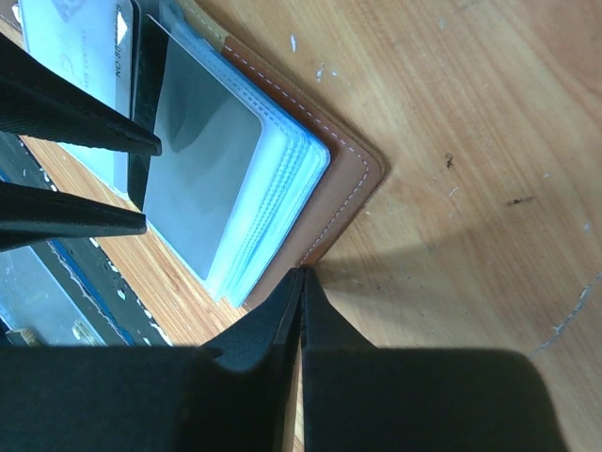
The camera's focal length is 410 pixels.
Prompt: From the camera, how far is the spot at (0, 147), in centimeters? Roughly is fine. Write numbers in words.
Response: Twenty-eight centimetres.

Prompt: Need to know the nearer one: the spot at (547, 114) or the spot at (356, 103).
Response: The spot at (547, 114).

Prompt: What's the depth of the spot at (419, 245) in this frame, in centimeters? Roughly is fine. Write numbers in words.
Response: Eleven centimetres.

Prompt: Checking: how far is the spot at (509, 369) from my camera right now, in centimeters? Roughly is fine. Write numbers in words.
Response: Three centimetres.

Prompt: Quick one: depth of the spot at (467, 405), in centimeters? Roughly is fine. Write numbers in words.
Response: Three centimetres.

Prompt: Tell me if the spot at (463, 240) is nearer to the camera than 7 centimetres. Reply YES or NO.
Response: NO.

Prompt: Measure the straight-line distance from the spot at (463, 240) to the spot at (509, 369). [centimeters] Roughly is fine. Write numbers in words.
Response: Eight centimetres.

